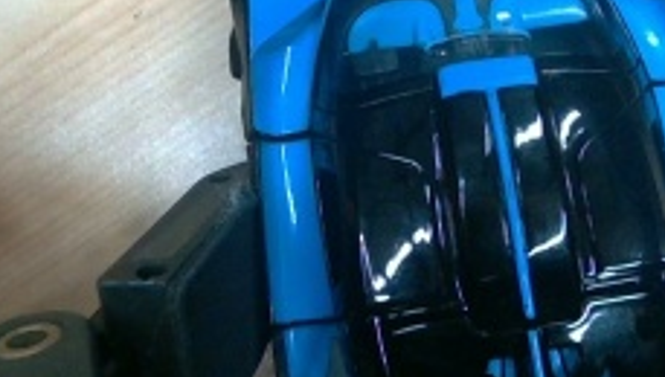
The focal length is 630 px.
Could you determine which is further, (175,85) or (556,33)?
(175,85)

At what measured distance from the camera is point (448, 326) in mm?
74

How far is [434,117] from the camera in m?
0.077

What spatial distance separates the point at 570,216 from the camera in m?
0.073

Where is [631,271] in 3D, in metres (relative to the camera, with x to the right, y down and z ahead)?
(0.036, 0.010, 0.071)

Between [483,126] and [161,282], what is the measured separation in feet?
0.130

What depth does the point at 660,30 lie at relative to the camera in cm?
7.5

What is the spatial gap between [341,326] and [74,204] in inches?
2.38

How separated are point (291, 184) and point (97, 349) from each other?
2.9cm

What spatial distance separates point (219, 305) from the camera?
75 millimetres

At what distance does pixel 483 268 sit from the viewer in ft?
0.238

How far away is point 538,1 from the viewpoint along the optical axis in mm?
78

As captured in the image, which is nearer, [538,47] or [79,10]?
[538,47]

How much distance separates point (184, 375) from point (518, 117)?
4.7 cm

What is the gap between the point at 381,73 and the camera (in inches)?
3.19

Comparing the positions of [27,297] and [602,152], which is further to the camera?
[27,297]

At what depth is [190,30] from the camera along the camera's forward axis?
0.391 ft

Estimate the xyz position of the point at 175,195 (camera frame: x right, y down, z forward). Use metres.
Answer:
(-0.026, 0.001, 0.114)

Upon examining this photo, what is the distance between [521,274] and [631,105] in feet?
0.086

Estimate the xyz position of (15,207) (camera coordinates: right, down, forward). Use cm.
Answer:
(-5.3, 0.3, 11.9)

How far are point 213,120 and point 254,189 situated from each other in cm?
3.2
